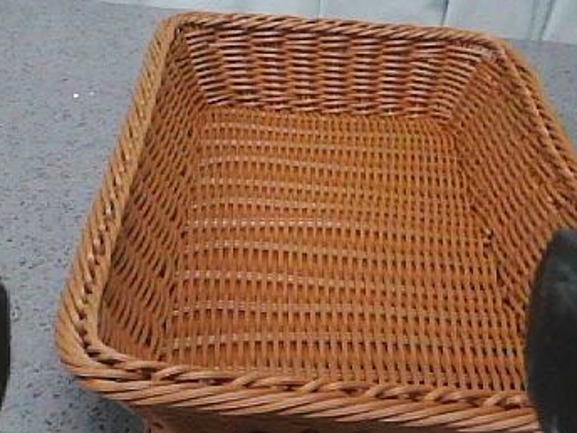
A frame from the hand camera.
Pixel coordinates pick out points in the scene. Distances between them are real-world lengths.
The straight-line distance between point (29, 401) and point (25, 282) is 7.6cm.
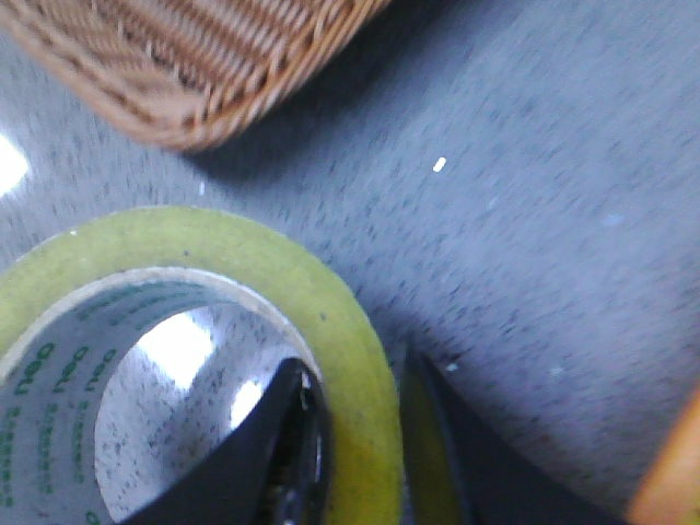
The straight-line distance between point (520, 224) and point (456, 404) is 16.4cm.
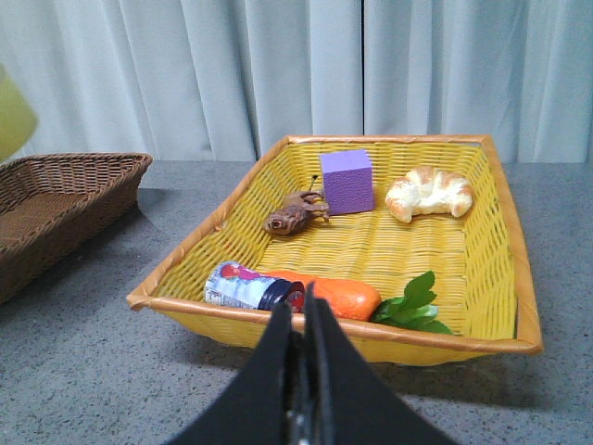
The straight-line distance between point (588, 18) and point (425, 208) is 35.3cm.
